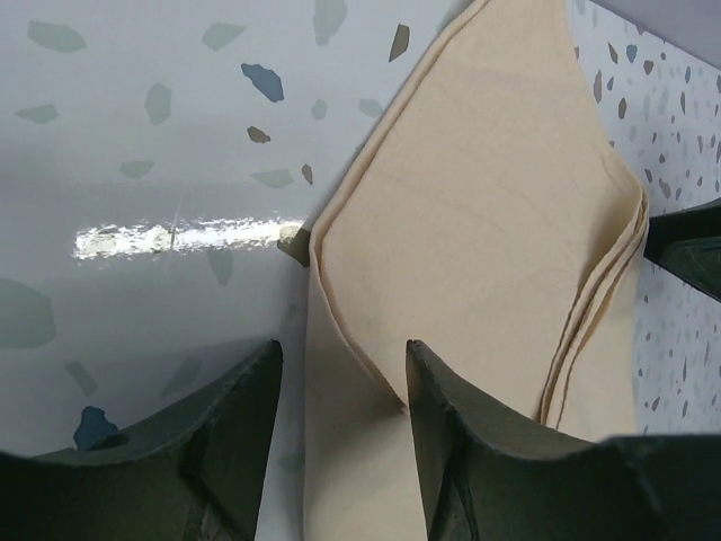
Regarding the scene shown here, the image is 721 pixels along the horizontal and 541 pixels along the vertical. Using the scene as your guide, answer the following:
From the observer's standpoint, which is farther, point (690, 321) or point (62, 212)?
point (690, 321)

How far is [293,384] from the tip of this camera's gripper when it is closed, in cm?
2.6

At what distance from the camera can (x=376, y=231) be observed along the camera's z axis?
6.79 inches

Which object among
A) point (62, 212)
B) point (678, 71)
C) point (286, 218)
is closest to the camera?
point (62, 212)

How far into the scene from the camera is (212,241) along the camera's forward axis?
13.6 centimetres

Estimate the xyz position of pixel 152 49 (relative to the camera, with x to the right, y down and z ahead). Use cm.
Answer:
(-6.0, -6.3, 12.1)

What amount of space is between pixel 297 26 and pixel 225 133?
0.047m

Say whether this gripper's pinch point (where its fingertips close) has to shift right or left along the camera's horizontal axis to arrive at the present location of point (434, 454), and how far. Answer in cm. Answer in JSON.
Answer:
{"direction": "right", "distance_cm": 2.3}

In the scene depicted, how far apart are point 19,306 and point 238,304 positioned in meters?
0.057

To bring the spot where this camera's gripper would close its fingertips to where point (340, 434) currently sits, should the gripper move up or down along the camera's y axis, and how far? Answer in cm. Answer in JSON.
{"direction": "down", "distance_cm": 3.4}

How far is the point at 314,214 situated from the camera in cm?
15.8

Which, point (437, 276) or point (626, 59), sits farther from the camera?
point (626, 59)

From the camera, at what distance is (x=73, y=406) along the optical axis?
0.116m

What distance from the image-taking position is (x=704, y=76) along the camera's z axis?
0.411 m

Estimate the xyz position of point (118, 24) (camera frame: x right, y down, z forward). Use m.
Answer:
(-0.066, -0.066, 0.115)

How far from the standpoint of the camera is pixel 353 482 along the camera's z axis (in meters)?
0.167

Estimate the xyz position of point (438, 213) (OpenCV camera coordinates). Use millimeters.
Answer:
(31, -27, 192)

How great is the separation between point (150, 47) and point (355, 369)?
0.116m

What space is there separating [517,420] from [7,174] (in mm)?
127

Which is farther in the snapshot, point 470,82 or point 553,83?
point 553,83

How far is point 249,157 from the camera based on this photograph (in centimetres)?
14.1

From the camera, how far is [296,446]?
161 millimetres

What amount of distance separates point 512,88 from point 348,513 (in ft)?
0.672

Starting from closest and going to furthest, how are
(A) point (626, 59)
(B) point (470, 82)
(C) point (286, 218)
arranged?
(C) point (286, 218) < (B) point (470, 82) < (A) point (626, 59)

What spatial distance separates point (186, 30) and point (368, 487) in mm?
170

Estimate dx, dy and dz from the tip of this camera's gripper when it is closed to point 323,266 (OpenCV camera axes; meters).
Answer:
(-0.008, -0.027, 0.009)

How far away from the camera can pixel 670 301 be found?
0.403 metres
